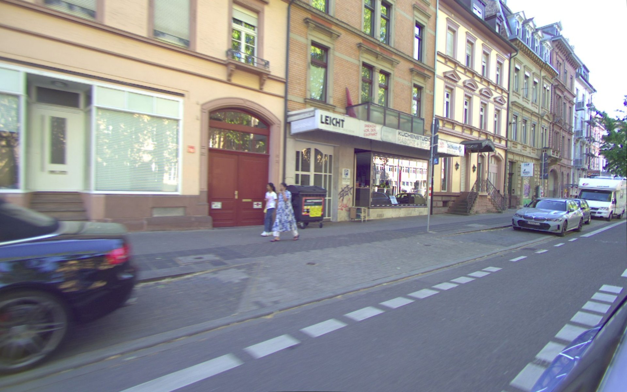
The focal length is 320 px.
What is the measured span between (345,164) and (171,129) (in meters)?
7.14

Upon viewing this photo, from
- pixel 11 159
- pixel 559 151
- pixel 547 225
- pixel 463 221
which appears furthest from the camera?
pixel 559 151

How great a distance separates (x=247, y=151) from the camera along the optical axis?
11204 mm

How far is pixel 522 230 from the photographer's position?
43.9ft

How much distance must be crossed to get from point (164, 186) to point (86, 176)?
1988mm

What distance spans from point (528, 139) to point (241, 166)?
27632 millimetres

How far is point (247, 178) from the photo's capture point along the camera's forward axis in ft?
37.0

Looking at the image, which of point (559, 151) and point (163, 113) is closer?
point (163, 113)

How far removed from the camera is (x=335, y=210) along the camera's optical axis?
1390 centimetres

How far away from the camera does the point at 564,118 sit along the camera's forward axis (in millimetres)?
33744

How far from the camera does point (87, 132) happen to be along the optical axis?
8.83 meters

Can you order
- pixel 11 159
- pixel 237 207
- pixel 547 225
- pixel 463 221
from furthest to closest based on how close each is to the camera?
pixel 463 221, pixel 547 225, pixel 237 207, pixel 11 159

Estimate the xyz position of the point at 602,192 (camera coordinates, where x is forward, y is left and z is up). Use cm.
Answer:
(2509, -2268, -2)

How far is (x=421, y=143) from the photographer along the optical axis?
568 inches

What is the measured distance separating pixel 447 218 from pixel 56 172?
15331 mm

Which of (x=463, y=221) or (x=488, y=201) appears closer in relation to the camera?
(x=463, y=221)

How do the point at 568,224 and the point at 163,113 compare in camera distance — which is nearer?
the point at 163,113

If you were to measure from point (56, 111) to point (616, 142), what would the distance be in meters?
54.0

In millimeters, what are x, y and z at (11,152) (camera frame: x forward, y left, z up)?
(7862, 7228, 934)

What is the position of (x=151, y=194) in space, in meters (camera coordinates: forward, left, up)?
(9.00, 4.39, -0.07)

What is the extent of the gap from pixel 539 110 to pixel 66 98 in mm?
34111

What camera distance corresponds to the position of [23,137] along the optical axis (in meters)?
7.91

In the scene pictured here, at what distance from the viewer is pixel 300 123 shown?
11245 millimetres
